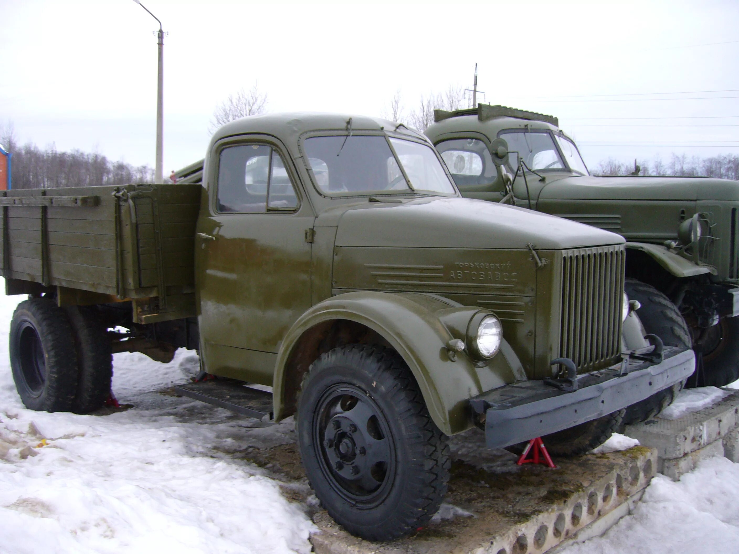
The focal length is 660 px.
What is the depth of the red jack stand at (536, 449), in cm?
400.0
